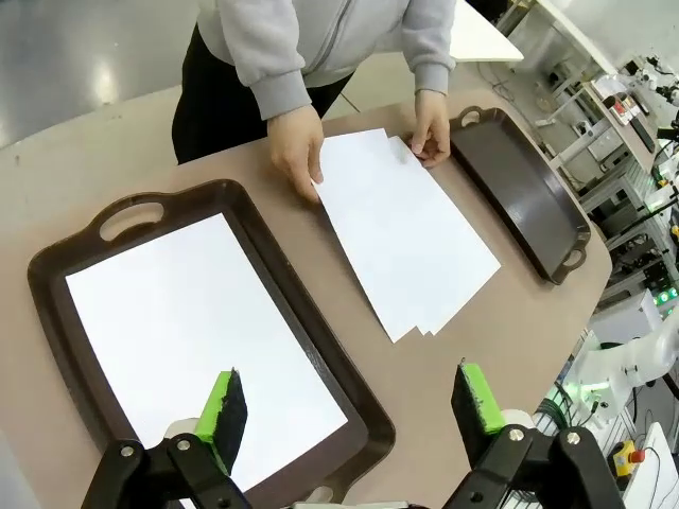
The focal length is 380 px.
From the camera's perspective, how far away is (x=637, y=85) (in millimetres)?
1942

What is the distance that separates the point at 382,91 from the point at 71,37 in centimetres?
192.6

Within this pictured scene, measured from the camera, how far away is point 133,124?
1.473 metres

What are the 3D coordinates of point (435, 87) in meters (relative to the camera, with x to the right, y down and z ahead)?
(0.165, -0.285, 0.588)

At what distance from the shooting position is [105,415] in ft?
1.039

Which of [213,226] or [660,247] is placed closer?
[213,226]

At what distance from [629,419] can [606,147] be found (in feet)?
10.707

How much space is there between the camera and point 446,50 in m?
0.579

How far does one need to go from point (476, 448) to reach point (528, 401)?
543 mm

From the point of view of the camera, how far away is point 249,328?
42.0 cm

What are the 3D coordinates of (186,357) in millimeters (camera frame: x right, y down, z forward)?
(-162, 108, 378)

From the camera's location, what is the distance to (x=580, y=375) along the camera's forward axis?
0.766 metres

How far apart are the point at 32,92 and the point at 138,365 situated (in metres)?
1.832

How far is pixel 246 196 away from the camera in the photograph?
462mm

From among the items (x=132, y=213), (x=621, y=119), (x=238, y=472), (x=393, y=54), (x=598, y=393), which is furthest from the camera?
(x=393, y=54)

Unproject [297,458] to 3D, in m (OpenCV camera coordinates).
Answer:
(-0.044, 0.221, 0.378)

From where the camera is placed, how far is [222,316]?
1.356 feet

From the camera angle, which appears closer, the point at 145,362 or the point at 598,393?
the point at 145,362

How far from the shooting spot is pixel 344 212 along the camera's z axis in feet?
1.794

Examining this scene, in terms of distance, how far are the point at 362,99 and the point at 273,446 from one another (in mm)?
2093

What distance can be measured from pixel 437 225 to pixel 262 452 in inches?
16.98

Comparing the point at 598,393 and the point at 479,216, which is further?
the point at 598,393

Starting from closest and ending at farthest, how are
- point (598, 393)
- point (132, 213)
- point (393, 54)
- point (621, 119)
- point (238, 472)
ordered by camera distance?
1. point (238, 472)
2. point (132, 213)
3. point (598, 393)
4. point (621, 119)
5. point (393, 54)
